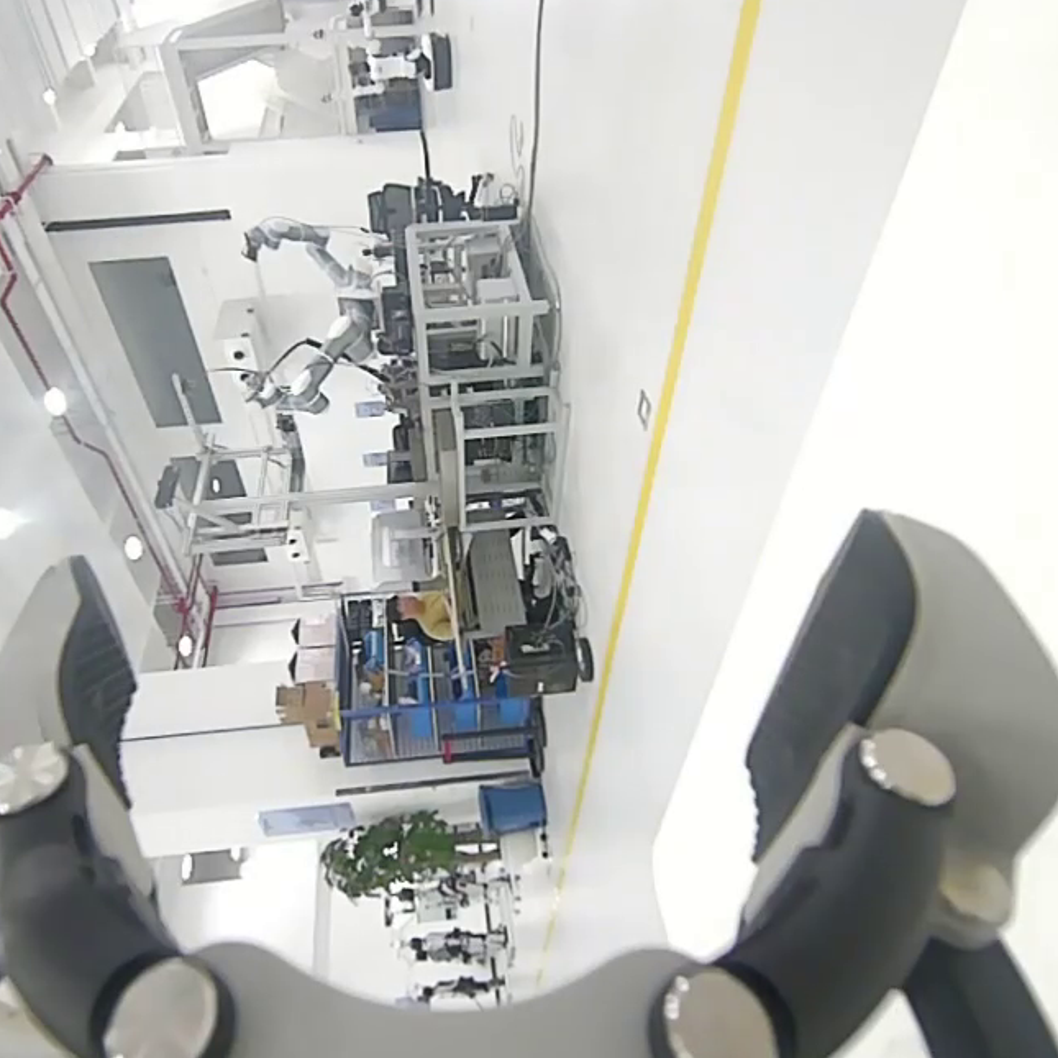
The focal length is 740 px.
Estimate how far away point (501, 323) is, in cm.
410.6
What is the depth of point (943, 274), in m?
0.30
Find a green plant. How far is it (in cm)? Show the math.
Position in the image: (410, 845)
Opposite edges: (325, 875), (467, 828)
Span in pixels = √((467 − 325)² + (875 − 828)²) = 150 px
True span ≈ 116.5 cm
Distance = focal length × true span / span in pixels = 740 × 116.5 / 150 = 574.7 cm
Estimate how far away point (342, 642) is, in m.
5.51
